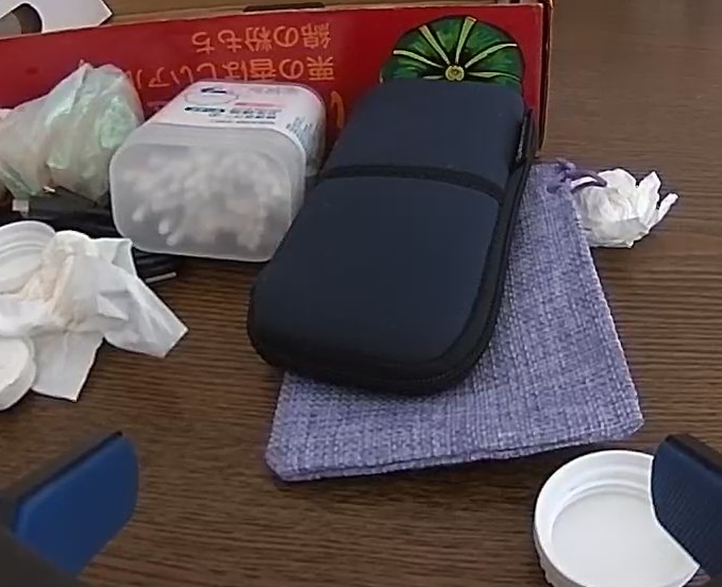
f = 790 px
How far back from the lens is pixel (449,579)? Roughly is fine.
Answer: 0.18 meters
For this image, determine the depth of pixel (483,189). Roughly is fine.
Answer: 0.25 meters
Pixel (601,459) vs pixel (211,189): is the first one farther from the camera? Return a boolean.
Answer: false
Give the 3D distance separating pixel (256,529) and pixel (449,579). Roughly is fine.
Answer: 0.05 meters
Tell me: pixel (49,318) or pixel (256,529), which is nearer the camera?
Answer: pixel (256,529)
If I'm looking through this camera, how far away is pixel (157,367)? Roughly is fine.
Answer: 0.25 meters
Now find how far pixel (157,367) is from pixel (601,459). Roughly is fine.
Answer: 0.14 meters
